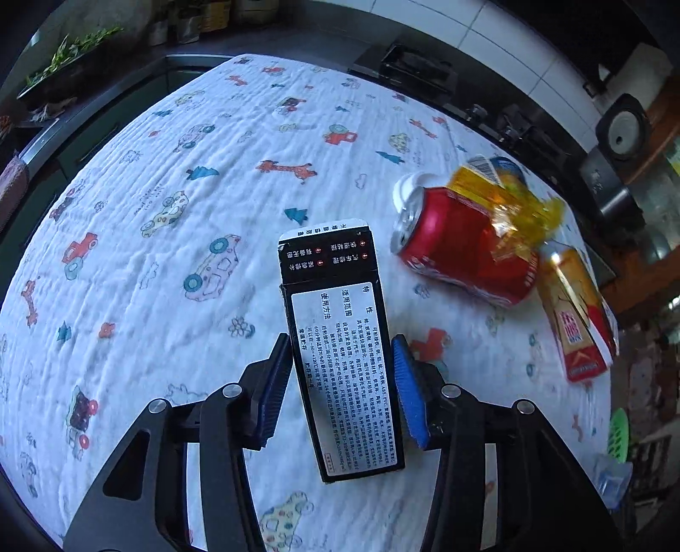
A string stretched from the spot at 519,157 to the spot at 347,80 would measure 42.2cm.
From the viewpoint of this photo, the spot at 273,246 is 17.6cm away.
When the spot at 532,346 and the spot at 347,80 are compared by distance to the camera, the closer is the spot at 532,346.
